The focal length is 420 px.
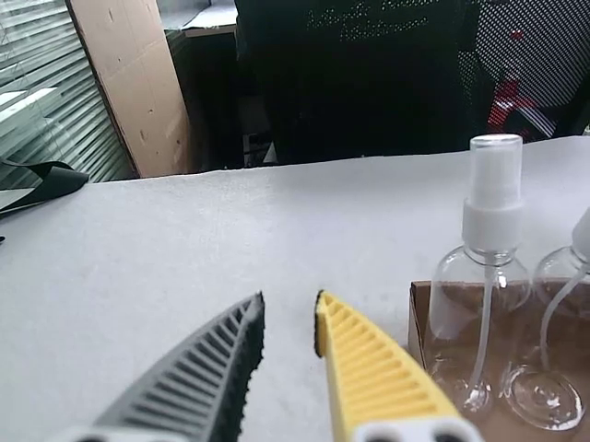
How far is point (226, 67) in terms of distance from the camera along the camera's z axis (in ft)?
5.558

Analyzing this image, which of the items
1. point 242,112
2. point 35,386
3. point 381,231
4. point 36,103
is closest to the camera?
point 35,386

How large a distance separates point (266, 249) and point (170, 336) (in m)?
0.107

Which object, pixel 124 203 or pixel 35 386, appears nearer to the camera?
pixel 35 386

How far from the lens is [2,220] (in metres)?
0.441

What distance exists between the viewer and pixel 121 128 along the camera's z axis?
0.975 meters

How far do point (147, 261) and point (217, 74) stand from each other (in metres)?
1.501

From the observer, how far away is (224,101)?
181.0 cm

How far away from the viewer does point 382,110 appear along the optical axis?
0.527 metres

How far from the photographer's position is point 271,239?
0.364 metres

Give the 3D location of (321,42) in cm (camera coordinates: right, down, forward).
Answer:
(2.9, -20.3, 47.2)

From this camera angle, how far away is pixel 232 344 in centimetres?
10.4

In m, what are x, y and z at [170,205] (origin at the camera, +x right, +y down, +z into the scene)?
(-0.130, -0.016, 0.429)

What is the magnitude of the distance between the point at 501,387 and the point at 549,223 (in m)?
0.176

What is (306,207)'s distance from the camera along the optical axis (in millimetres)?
399

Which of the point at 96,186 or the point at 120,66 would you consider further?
the point at 120,66

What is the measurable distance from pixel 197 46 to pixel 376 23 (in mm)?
1305

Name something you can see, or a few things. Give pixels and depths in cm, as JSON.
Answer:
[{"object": "capped bottles", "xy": [493, 267], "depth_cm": 16.8}]
